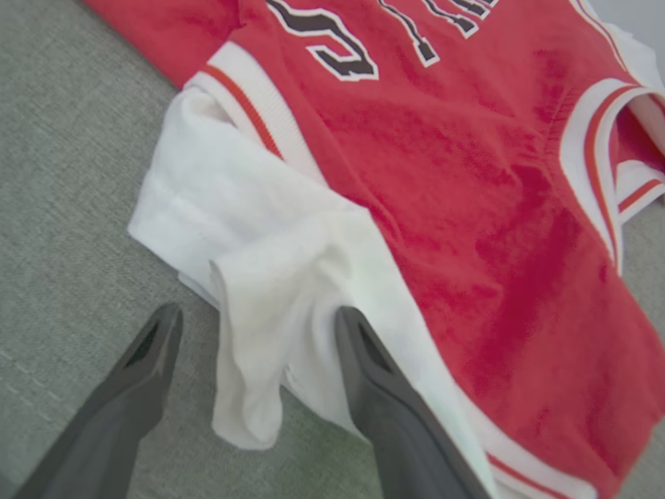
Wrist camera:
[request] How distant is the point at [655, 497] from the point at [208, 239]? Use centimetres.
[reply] about 18.0 centimetres
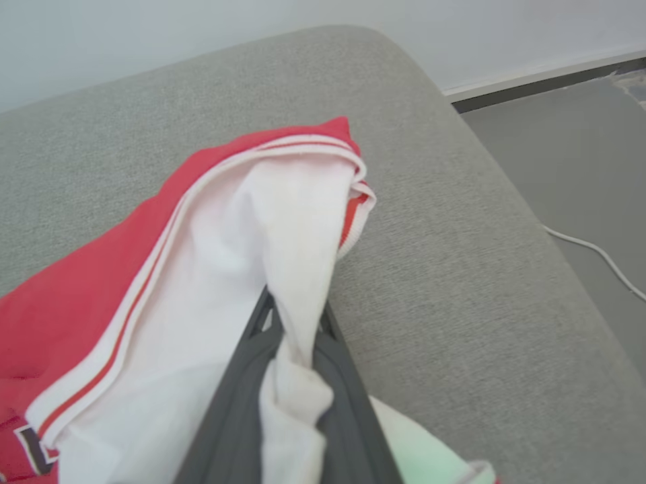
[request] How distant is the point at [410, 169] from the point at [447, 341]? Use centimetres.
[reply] about 12.8 centimetres
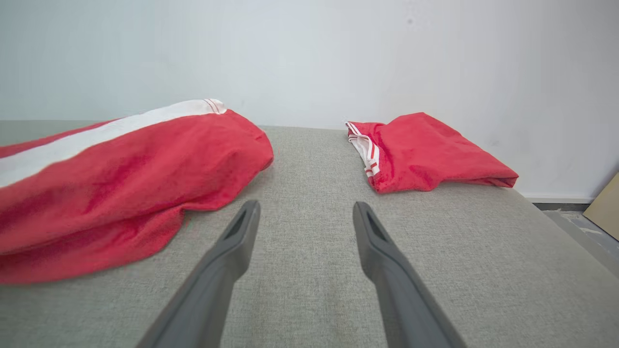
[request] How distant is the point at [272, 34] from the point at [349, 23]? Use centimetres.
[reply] about 16.8 centimetres
